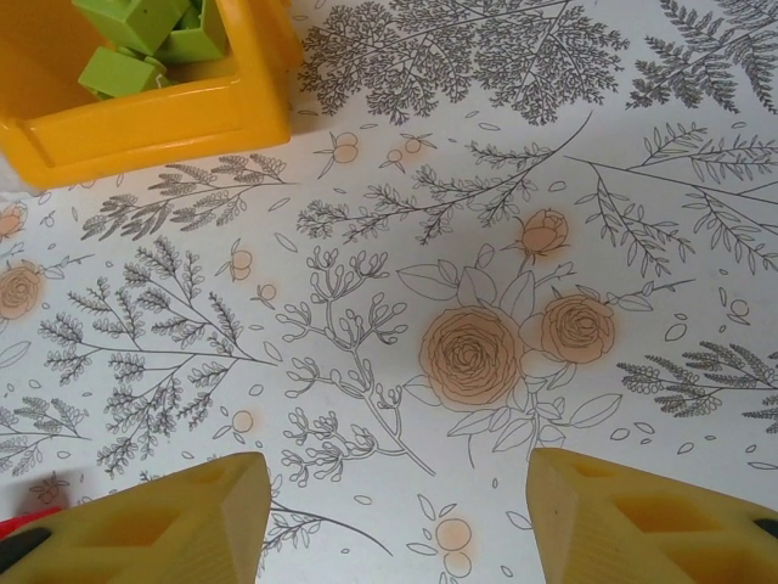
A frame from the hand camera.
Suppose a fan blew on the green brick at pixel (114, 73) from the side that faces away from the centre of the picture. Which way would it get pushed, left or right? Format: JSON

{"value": "right"}

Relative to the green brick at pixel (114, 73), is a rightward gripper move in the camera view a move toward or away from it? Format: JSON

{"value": "away from"}

